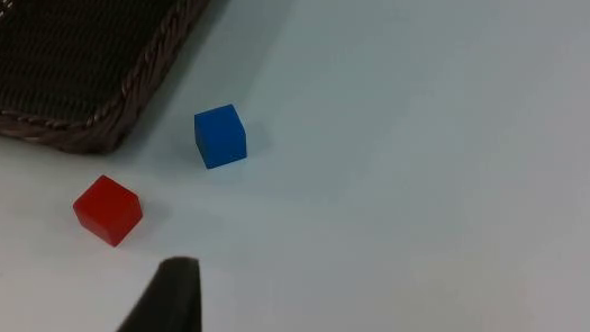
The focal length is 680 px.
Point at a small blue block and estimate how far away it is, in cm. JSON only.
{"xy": [220, 134], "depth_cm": 46.3}
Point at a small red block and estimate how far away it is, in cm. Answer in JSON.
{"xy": [109, 209], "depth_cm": 43.1}
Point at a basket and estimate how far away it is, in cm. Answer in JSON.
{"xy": [61, 8], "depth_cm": 58.2}
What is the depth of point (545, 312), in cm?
40.4
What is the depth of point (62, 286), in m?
0.43
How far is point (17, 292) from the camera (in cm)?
42.6
